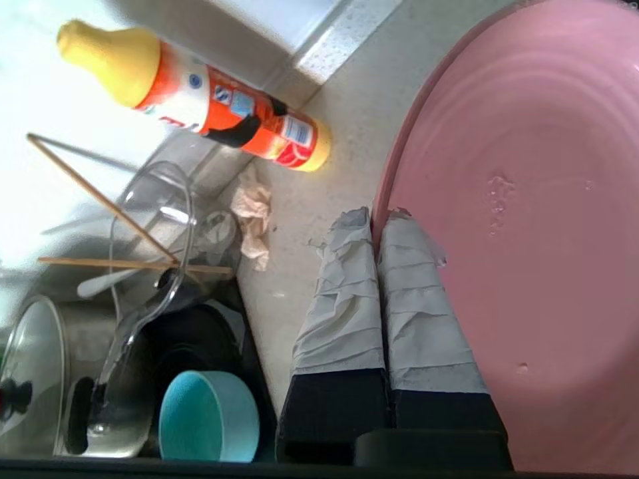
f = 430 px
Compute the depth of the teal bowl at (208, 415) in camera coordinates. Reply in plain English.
Roughly 18.6 inches from the viewpoint.
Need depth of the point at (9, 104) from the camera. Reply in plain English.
The depth is 15.0 inches.
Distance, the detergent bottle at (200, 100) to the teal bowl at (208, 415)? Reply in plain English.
13.2 inches or so.
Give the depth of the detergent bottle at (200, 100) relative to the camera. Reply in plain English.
The detergent bottle at (200, 100) sits about 13.3 inches away.
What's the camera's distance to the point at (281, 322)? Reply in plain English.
Estimated at 17.8 inches.
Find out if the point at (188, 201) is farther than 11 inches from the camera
yes
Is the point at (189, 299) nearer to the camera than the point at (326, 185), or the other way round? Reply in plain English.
the point at (326, 185)
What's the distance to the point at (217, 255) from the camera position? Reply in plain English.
20.9 inches from the camera.
